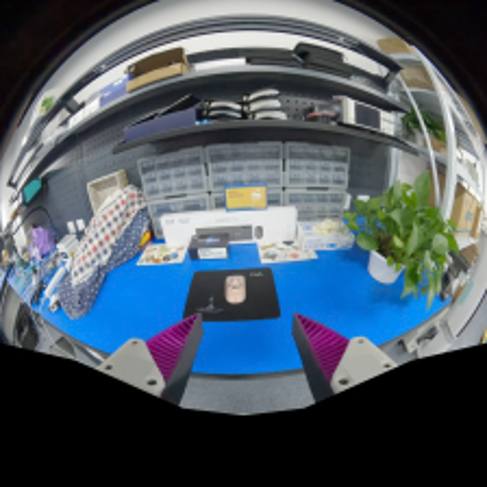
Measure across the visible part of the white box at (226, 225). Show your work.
Real size ~ 52.5 cm
Edges: (164, 228), (294, 223)
Size in the image = sqrt((294 - 164)**2 + (228 - 223)**2) = 130 px
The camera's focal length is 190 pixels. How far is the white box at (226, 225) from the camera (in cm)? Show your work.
Depth = focal length * real size / size in the image = 190 * 52.5 / 130 = 76.7 cm
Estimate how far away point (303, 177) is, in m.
0.695
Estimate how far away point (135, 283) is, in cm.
59.5
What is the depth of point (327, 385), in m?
0.062
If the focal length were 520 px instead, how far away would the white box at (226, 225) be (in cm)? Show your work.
Depth = focal length * real size / size in the image = 520 * 52.5 / 130 = 210.0 cm
